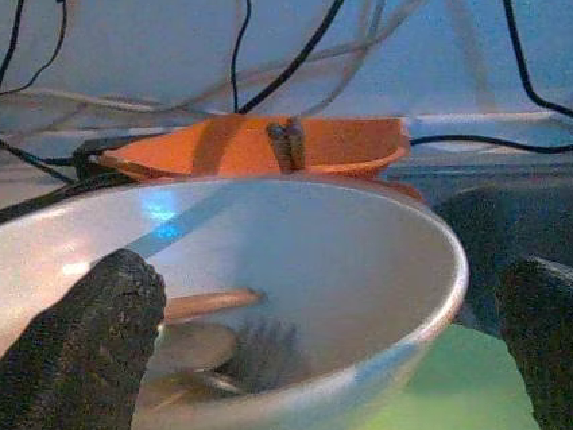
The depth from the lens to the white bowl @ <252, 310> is 227 mm.
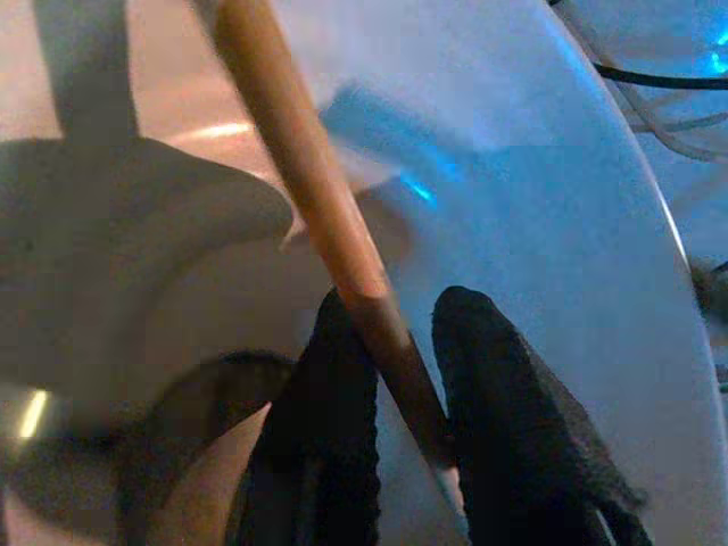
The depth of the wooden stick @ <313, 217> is 65 mm.
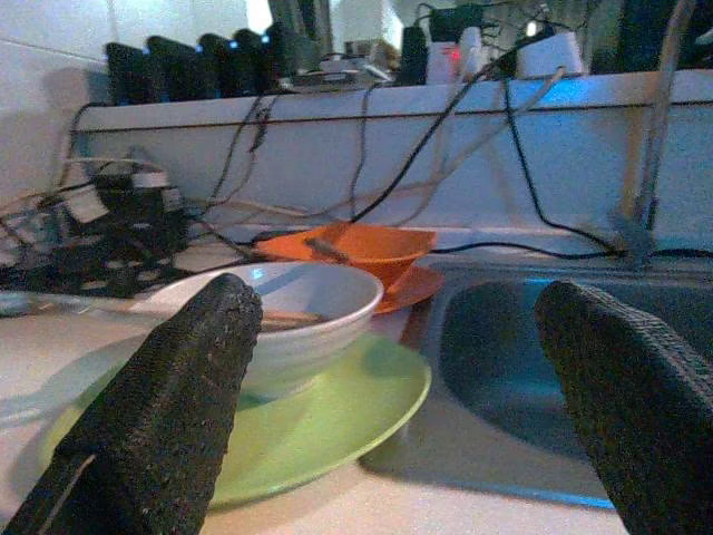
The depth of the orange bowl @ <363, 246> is 573 mm.
